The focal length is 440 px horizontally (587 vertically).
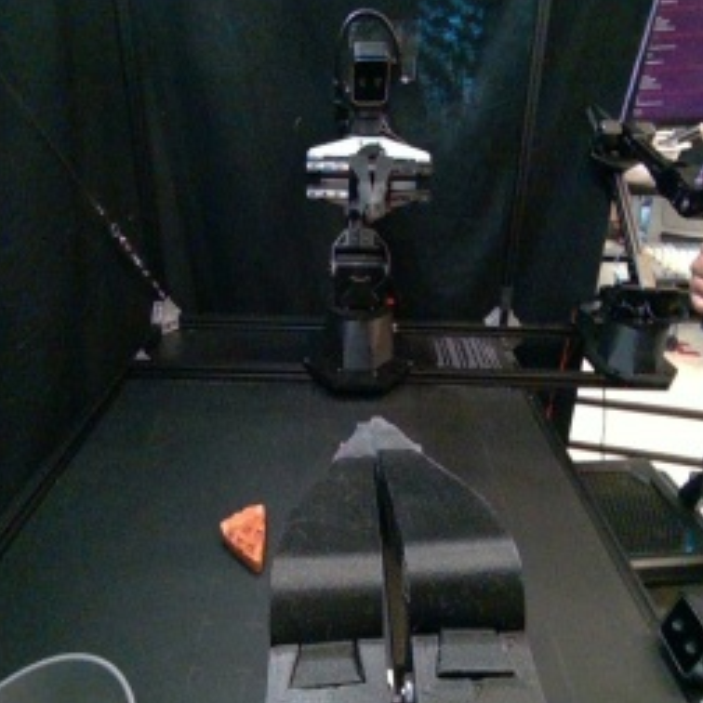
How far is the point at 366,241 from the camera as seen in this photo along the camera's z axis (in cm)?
75.6

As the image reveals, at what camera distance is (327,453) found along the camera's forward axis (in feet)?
2.130

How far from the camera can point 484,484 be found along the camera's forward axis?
60.4 centimetres

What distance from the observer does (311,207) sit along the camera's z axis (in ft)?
3.266

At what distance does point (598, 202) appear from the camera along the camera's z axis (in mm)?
968

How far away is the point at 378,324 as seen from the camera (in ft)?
2.531

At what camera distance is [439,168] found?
96.6 cm
